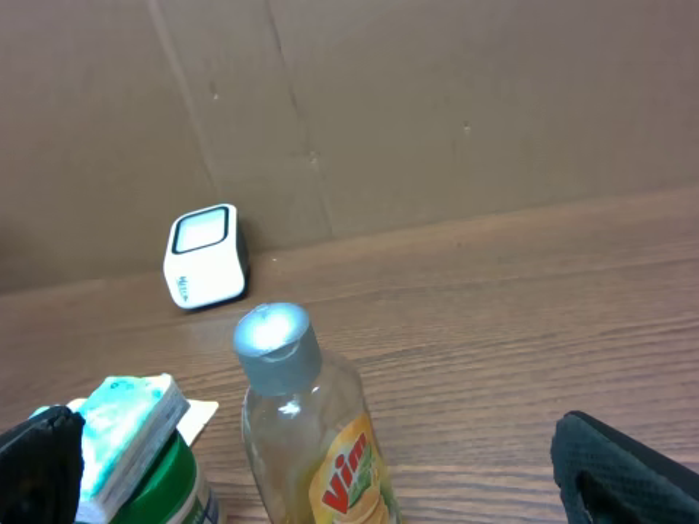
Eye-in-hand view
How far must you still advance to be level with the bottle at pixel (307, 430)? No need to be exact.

Something like 7cm.

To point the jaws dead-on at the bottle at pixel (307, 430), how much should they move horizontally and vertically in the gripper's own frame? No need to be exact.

The gripper should go 1cm left and 7cm down.

